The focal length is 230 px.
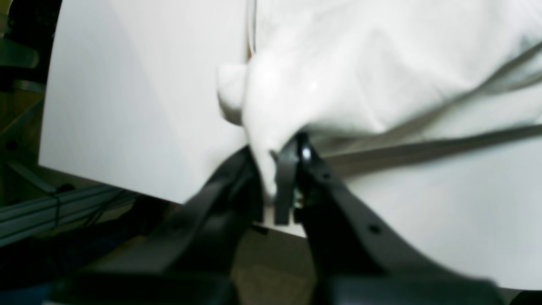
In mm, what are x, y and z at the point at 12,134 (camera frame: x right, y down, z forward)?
(-1307, -102, 1116)

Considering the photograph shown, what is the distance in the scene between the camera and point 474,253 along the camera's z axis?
0.163 m

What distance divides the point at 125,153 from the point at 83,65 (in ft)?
0.290

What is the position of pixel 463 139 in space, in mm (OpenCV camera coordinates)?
(128, -11, 156)

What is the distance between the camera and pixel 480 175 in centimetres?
16.1

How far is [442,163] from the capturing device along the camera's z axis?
0.164m

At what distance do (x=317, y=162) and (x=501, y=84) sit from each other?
13.9 centimetres

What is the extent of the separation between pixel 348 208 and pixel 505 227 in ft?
0.558

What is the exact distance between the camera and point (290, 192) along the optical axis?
0.100 meters

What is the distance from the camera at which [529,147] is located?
0.505 feet

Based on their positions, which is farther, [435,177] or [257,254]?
[257,254]

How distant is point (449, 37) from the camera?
139mm

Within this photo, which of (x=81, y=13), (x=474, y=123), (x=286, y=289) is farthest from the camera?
(x=286, y=289)

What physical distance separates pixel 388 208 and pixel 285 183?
0.110m

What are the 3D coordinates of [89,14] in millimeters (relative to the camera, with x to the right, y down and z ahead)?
(-166, -126, 203)

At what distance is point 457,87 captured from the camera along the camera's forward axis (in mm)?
130

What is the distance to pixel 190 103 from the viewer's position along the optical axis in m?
0.194

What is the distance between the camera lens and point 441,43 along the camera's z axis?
5.47 inches

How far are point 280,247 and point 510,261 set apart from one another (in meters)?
0.859

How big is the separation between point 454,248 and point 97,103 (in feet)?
1.036

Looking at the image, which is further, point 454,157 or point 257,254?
point 257,254

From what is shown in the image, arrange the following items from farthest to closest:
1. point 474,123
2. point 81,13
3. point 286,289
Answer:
1. point 286,289
2. point 81,13
3. point 474,123
